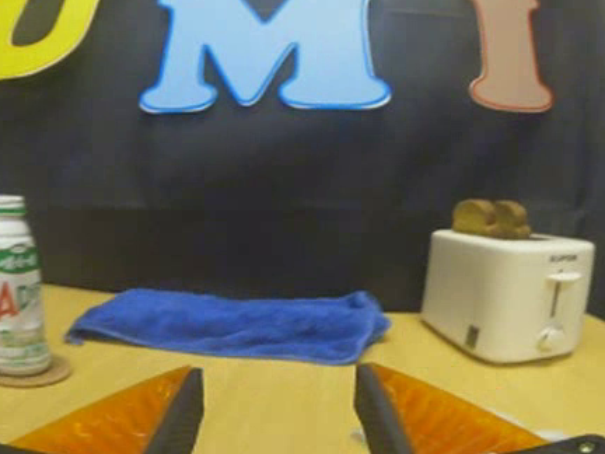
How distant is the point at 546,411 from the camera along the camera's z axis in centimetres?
29.6

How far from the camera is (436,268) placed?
56.4 cm

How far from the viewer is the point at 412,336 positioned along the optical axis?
0.526 meters

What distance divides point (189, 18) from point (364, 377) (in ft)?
2.275

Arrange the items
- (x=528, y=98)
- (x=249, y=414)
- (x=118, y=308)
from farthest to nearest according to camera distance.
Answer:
(x=528, y=98), (x=118, y=308), (x=249, y=414)

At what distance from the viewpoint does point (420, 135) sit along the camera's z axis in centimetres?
63.5

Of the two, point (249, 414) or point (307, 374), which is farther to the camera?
point (307, 374)

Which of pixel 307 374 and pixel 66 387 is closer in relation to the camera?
pixel 66 387

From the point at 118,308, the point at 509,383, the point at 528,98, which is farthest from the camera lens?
the point at 528,98

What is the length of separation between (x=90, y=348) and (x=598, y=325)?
64.7 centimetres

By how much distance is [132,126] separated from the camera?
65.6 centimetres

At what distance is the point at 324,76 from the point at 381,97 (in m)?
0.089

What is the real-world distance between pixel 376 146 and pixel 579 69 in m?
0.398

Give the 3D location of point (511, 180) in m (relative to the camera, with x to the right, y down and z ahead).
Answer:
(0.314, -0.081, 0.636)

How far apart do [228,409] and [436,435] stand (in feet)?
0.833

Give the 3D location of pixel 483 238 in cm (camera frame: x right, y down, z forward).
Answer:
(20.3, 1.3, 48.5)

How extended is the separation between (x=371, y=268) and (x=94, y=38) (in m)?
0.613

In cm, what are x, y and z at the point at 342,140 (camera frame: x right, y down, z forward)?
(5.9, -13.8, 64.0)

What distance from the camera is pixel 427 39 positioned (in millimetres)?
634

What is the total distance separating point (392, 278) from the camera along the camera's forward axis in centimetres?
64.3

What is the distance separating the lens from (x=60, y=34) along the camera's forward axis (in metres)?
0.665

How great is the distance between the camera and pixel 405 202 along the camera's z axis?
640 millimetres

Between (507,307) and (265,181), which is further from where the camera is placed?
(265,181)
